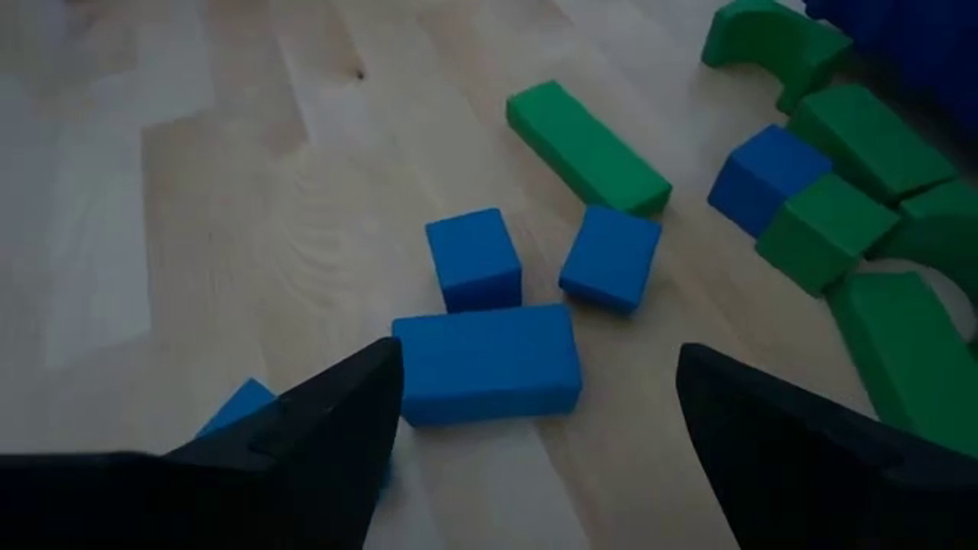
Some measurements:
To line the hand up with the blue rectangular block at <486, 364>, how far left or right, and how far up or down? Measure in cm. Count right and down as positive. (-1.2, +2.6)
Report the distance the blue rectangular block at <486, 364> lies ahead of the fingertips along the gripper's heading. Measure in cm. 4.2
